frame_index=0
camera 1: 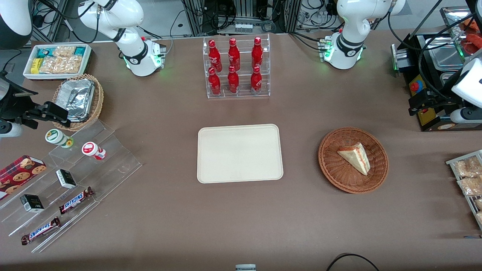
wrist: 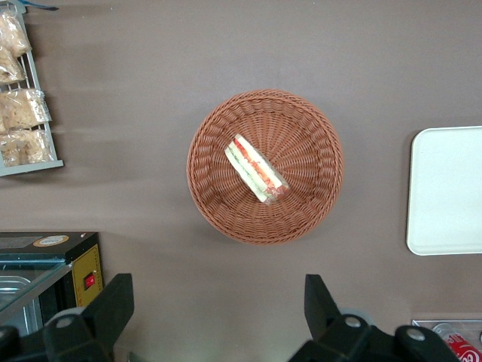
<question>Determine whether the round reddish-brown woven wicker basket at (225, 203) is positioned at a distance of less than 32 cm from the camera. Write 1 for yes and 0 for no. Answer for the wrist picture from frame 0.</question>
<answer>0</answer>
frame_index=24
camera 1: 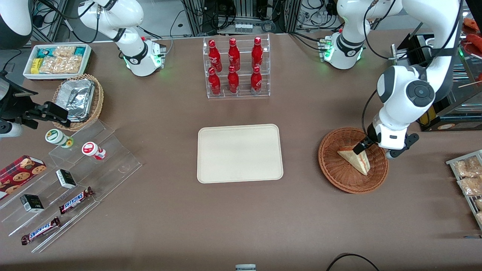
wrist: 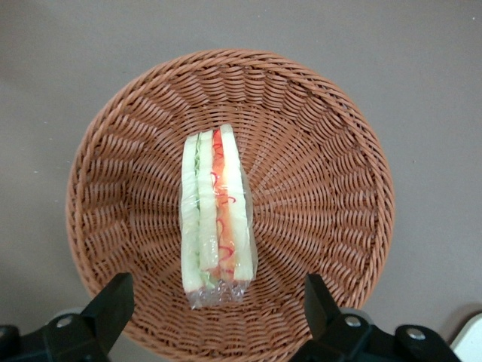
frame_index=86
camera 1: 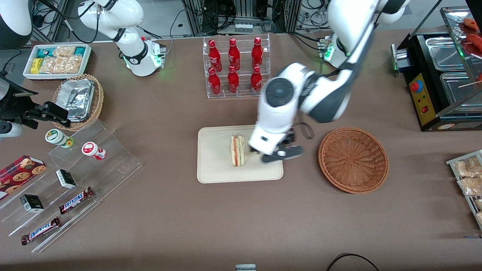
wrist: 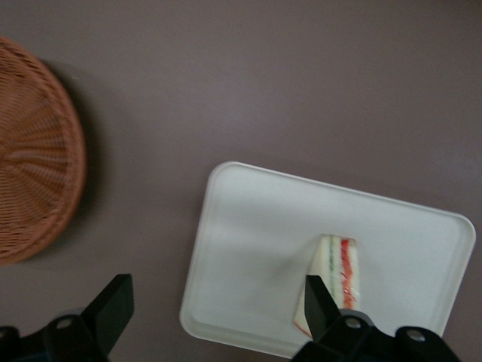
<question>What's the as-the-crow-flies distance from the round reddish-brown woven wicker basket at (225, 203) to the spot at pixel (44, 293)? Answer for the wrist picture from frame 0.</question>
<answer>36.5 cm</answer>
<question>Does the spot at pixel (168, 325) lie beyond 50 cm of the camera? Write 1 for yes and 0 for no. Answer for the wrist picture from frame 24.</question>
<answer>0</answer>
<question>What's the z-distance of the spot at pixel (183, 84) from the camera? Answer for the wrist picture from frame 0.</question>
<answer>57.8 cm</answer>
